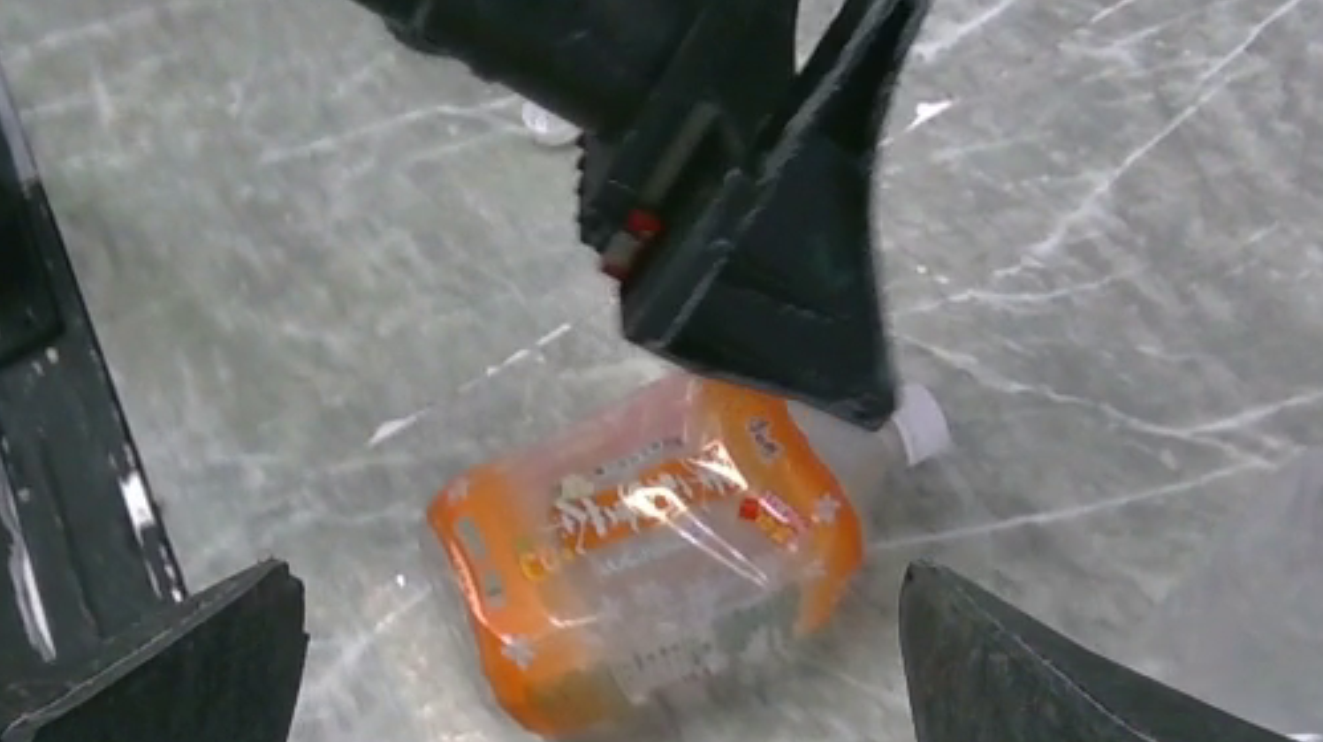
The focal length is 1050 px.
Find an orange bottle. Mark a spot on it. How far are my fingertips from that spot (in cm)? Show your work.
Where the fingertips would meet: at (600, 588), depth ≈ 14.9 cm
Orange bottle: at (645, 555), depth ≈ 36.9 cm
Ahead = object depth − fingertip depth = 36.9 − 14.9 = 22.0 cm
Right of the fingertips ≈ 0.8 cm
Down from the fingertips ≈ 1.6 cm
Straight-line distance = √(ahead² + right² + down²) = √(22.0² + 0.8² + 1.6²) = 22.1 cm
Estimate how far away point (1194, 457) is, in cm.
41.3
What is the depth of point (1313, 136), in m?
0.46
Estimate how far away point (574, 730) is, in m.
0.38
